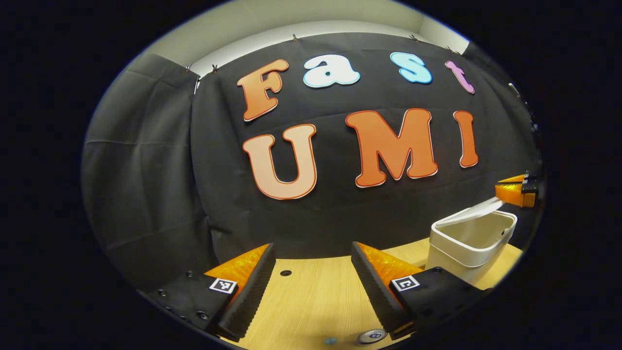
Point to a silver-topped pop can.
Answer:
(372, 335)

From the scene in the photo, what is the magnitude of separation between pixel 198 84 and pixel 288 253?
4.213ft

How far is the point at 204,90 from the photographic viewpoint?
2.099ft

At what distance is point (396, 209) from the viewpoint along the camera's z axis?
1.755ft

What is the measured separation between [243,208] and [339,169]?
0.458 metres

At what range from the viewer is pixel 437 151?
0.450m

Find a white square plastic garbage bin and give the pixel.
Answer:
[469, 245]

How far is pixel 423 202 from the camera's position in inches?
19.95

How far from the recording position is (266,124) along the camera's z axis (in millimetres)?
596

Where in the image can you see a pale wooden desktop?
[316, 292]

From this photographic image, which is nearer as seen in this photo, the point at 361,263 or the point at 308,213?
the point at 361,263

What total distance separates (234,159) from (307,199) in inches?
15.10

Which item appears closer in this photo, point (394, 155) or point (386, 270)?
point (386, 270)

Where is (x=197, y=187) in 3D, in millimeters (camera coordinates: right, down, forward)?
(-536, 54, 599)

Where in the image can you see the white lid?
(474, 212)

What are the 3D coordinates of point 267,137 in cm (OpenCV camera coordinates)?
(-16.9, -18.1, 58.5)

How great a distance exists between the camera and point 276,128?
1.916 ft

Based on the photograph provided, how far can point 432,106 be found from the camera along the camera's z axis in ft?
1.345

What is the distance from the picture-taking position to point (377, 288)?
6.6 cm

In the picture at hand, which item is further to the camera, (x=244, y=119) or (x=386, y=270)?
(x=244, y=119)

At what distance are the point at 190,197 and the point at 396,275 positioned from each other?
0.756 meters
